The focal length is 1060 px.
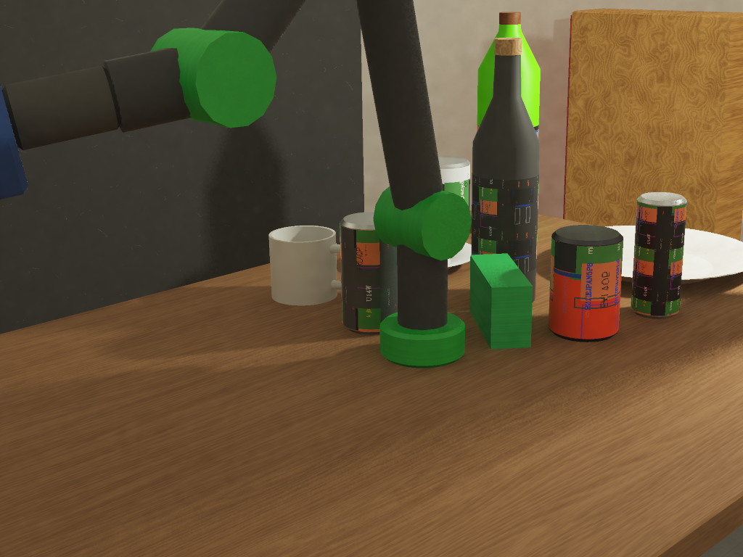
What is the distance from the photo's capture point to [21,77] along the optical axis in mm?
1455

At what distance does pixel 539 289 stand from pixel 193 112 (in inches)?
25.63

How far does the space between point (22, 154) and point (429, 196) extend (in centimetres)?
71.7

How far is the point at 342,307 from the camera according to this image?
1160 mm

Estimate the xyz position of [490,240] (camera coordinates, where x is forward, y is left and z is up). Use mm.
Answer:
(1209, -135, 43)

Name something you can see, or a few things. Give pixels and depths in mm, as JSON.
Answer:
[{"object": "can", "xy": [658, 254], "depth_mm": 1156}, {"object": "mug", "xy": [303, 265], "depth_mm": 1233}]

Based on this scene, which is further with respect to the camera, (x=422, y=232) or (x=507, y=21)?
(x=507, y=21)

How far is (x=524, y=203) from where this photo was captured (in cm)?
119.5

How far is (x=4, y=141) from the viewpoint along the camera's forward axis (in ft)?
2.218

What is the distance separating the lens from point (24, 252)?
150.9 cm

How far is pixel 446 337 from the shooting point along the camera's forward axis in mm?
1047

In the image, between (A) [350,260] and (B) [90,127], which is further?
(A) [350,260]

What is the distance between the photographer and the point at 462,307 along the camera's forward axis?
1229mm

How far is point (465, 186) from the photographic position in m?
1.500

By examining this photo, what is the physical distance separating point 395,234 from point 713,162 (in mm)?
1782

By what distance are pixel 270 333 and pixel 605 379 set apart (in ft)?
1.195

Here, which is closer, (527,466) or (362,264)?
(527,466)

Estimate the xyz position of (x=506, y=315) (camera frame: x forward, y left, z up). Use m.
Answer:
(1.091, -0.138, -0.038)
